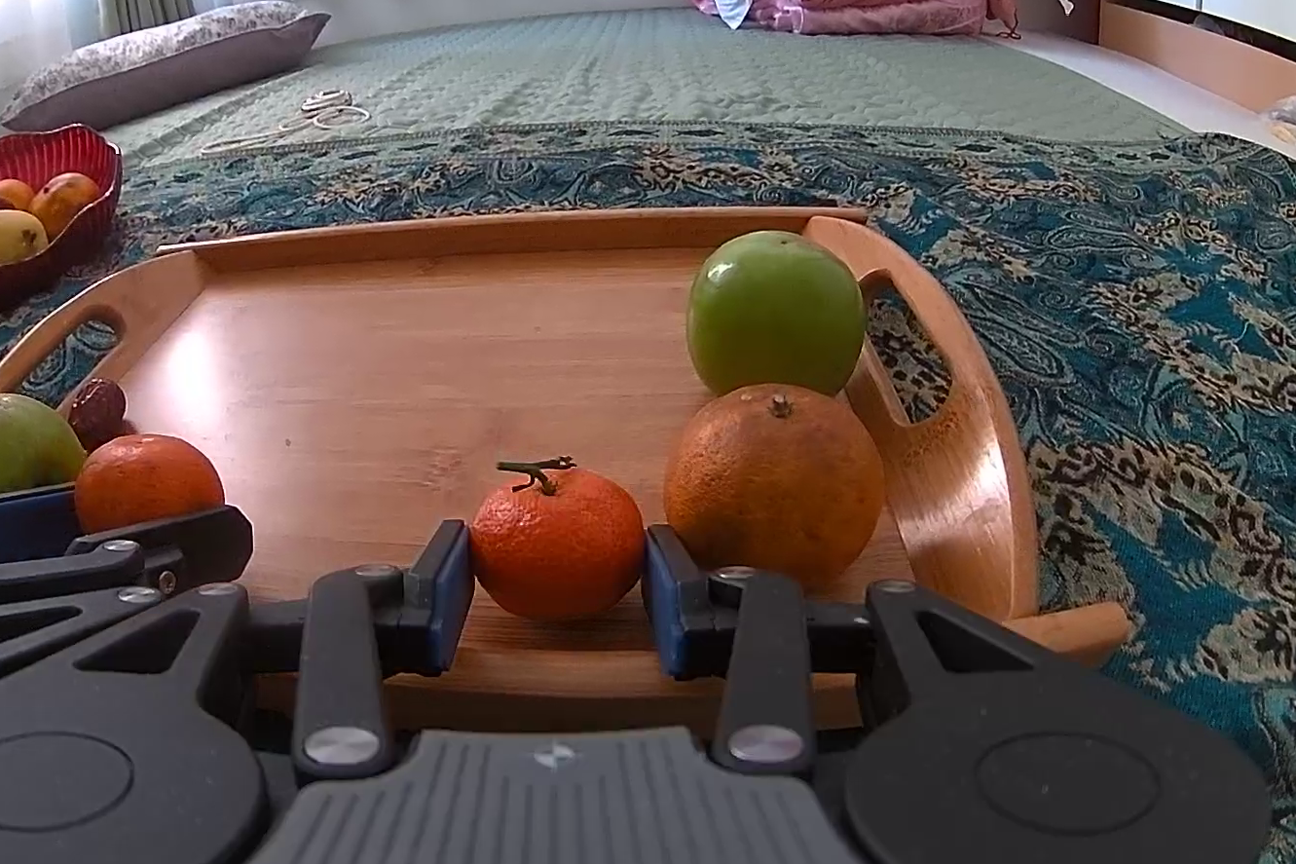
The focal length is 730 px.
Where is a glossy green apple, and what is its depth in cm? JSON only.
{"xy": [773, 306], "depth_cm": 20.5}
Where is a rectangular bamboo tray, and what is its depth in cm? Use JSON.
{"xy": [357, 376], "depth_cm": 26.8}
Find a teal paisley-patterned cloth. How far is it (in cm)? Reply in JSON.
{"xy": [1152, 297], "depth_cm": 27.3}
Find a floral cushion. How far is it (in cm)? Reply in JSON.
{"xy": [114, 81], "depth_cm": 108.5}
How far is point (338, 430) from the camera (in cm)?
24.0
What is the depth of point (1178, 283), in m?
0.268
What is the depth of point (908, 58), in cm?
86.1
